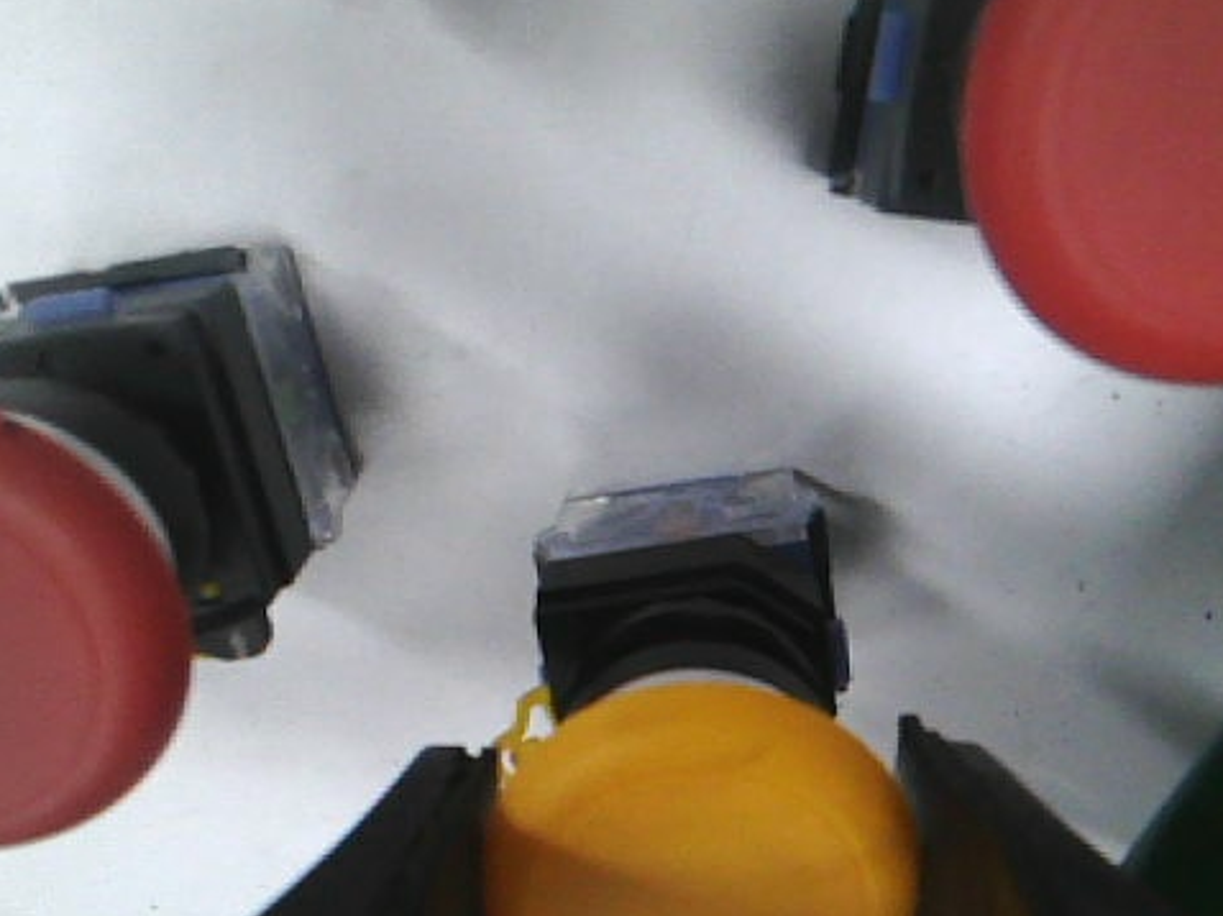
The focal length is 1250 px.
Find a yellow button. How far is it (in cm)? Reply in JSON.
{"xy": [704, 848], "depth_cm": 10.9}
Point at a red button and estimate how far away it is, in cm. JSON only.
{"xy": [29, 610], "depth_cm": 9.4}
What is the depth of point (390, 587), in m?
0.18
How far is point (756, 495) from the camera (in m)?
0.16
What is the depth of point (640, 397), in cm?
16.8
